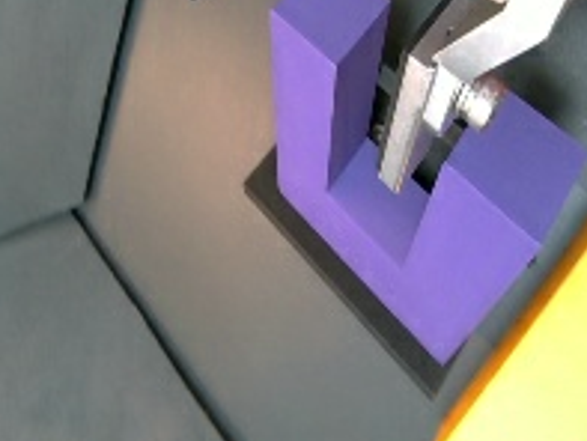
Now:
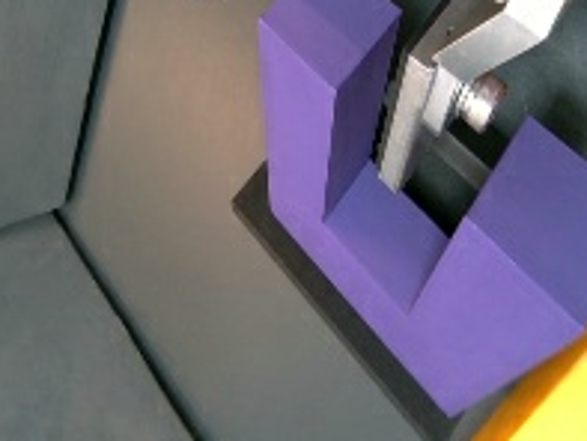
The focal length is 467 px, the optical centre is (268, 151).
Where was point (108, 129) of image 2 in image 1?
[125, 129]
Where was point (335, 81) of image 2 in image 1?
[335, 58]
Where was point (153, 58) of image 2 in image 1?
[167, 60]
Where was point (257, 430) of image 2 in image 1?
[268, 403]
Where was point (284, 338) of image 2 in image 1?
[292, 313]
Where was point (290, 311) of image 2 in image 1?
[297, 287]
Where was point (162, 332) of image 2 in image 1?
[177, 317]
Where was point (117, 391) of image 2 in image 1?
[135, 375]
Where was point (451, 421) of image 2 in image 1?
[443, 368]
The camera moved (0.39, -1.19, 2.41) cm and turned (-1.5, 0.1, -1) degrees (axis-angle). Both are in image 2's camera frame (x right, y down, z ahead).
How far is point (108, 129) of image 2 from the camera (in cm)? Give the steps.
In image 1: (125, 129)
Lens distortion: small
Corrected for the turn = (125, 129) rotated by (1.5, -0.1, 1) degrees = (124, 114)
Parallax in x = 124 − 108 = 16 px
Pixels from centre = 124 − 268 = -144 px
Depth = (focal length × move right − pixels from centre × move ahead) / parallax = (467 × 0.39 − (-144) × 2.41) / 16 = (182.13 − (-347.04)) / 16 = 529.17 / 16 = 33.1 cm
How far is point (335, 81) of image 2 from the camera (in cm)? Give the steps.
In image 1: (335, 58)
Lens distortion: small, but non-square pixels can throw off triangulation
Depth ≈ 12.6 cm
